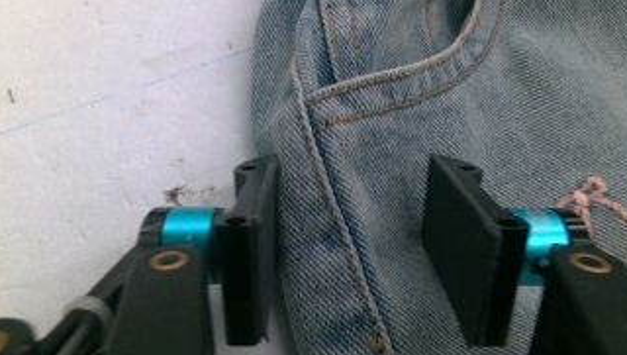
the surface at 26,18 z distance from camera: 13.8 cm
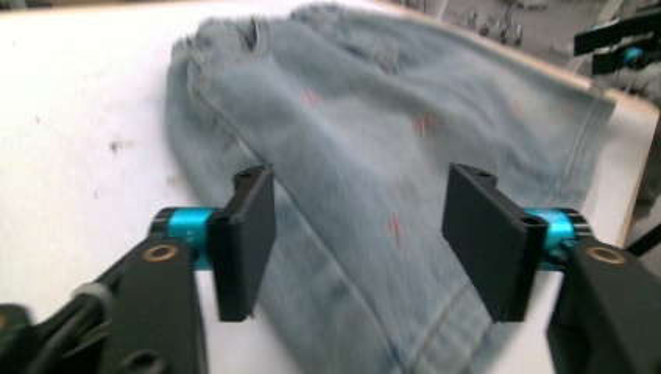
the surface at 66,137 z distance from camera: 21.1 cm
